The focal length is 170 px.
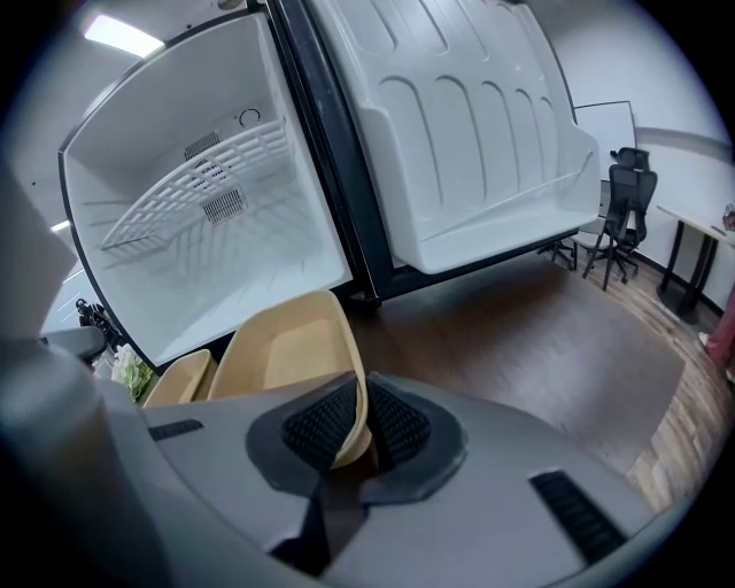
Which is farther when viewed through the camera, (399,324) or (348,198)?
(399,324)

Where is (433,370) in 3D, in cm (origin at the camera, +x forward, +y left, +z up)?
(14.0, -6.0, -7.3)

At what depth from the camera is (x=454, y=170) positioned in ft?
0.486

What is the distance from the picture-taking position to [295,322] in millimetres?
181

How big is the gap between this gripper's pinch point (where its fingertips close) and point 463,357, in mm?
102

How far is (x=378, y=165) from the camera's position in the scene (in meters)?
0.125

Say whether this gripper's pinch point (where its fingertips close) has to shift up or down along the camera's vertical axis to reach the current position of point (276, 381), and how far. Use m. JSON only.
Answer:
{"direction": "down", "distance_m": 0.037}

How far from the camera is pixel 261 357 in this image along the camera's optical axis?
0.523 ft

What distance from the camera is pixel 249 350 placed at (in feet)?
0.504

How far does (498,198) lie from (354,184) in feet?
0.558

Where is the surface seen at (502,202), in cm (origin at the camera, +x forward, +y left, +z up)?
(16.4, -16.4, 10.3)

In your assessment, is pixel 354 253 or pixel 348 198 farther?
pixel 354 253

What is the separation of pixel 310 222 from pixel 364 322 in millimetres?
272

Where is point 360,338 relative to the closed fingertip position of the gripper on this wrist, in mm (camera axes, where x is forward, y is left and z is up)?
(94, 0, -6)

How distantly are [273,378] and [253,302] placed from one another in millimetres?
147

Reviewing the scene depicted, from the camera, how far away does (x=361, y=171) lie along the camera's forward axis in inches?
5.29

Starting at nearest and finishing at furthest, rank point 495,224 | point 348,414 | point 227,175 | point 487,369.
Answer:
point 348,414 → point 487,369 → point 495,224 → point 227,175

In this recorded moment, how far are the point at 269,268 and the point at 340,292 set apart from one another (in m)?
0.242

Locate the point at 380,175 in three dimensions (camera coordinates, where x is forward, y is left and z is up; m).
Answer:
(0.129, -0.012, 0.094)

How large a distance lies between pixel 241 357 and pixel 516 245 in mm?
287

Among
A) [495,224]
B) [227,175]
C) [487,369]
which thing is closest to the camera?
[487,369]

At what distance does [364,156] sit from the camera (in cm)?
12.9

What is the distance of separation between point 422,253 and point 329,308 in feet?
0.340

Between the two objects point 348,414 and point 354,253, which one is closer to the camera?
point 348,414

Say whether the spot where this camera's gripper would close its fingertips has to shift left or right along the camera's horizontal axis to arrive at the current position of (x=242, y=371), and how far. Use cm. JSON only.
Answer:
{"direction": "left", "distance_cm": 11.3}

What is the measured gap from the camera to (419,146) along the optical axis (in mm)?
135

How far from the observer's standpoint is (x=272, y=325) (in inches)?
6.89
